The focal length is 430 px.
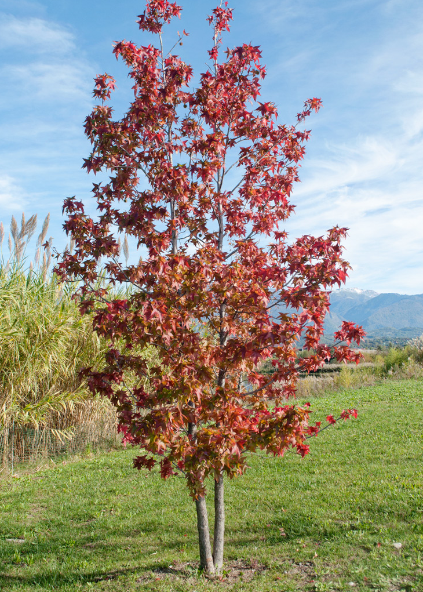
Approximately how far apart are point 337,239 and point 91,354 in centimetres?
682

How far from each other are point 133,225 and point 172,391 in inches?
58.0

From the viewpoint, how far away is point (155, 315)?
3229mm

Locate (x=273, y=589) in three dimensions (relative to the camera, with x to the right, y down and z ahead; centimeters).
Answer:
(51, 240, 360)

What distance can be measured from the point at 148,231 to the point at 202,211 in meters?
0.73

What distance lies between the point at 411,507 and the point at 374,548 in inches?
43.8

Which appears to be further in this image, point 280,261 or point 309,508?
point 309,508

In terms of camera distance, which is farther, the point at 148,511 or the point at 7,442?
the point at 7,442

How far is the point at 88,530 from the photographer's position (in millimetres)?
5205

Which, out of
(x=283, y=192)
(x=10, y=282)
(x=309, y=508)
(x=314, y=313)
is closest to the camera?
(x=314, y=313)

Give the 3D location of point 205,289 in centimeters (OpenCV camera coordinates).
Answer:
(-5, -6, 353)

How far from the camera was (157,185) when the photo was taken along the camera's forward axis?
3765 mm

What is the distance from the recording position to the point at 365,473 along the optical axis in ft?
20.6

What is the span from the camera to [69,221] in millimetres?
3868

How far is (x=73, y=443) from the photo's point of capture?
346 inches

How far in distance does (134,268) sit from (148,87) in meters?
1.72

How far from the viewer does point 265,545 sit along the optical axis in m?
4.47

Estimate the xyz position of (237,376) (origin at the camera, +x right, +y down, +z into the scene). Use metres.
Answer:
(0.25, 0.75, 4.03)

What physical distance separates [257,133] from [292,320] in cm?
193

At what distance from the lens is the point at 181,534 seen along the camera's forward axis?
4966mm

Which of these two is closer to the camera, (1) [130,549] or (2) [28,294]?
(1) [130,549]

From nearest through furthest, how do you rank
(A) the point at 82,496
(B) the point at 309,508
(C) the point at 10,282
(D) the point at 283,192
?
(D) the point at 283,192, (B) the point at 309,508, (A) the point at 82,496, (C) the point at 10,282

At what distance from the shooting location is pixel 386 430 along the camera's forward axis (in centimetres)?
866
